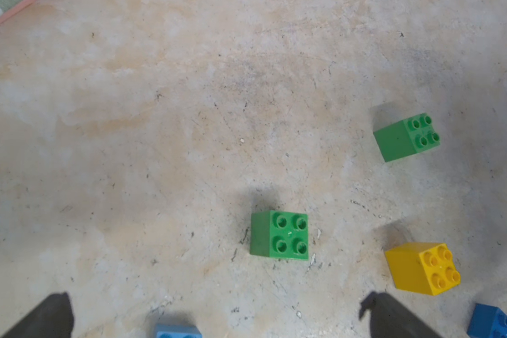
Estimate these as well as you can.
> How far forward is the green lego brick at (279,229), measured from the fingertips along where the gripper points (centimetres)? Tell me briefly.
That'd be 10.6 centimeters.
> Determine how far the end effector tips are from the dark blue brick at (495,332). [centimetres] Tell me briefly.
About 33.0 centimeters from the dark blue brick at (495,332).
> Relative to the hand, does the green lego brick at (279,229) fall on the left or right? Tell me briefly.
That's right.
